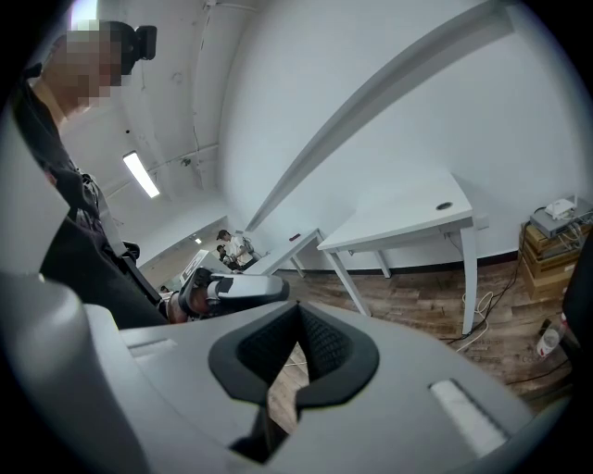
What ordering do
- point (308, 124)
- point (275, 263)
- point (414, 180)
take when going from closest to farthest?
1. point (414, 180)
2. point (308, 124)
3. point (275, 263)

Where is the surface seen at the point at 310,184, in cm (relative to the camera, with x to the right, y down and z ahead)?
(11.8, -51.7, 141.0)

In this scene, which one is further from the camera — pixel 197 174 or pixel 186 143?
pixel 197 174

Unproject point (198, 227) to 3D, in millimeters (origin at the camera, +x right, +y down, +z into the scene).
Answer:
(-2550, -173, 3089)

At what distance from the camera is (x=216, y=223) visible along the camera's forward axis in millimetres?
3502

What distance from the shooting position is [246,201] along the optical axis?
243.3 centimetres

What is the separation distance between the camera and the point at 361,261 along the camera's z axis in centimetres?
144.3

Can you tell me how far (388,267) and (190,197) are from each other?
4.370 metres

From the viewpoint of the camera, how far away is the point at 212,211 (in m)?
3.314

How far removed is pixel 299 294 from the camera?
1982 millimetres

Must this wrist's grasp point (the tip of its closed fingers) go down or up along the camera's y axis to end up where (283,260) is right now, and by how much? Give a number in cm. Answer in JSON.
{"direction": "down", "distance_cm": 20.8}

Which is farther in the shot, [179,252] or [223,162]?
[179,252]

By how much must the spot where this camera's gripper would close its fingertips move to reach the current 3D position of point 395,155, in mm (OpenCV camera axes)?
(632, -565, 632)

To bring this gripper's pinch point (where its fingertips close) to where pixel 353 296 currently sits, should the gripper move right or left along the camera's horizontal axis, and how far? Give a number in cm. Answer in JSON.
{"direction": "right", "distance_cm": 39.9}

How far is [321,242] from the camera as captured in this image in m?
1.711

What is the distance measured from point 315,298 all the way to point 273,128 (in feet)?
6.435

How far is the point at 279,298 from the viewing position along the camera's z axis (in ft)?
0.382

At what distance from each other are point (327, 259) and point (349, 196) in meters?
0.978

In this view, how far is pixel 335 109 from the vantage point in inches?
27.93

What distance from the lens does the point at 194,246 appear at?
4.080m

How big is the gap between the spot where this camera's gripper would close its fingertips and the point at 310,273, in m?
2.401

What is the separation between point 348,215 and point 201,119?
249.0cm

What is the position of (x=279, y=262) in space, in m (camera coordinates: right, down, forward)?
(-0.194, 0.274, 1.322)

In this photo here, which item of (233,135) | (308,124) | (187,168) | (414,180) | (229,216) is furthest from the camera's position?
(229,216)

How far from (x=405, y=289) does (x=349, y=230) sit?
76.3cm

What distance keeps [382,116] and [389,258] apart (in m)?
1.149

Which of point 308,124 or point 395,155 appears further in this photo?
point 308,124
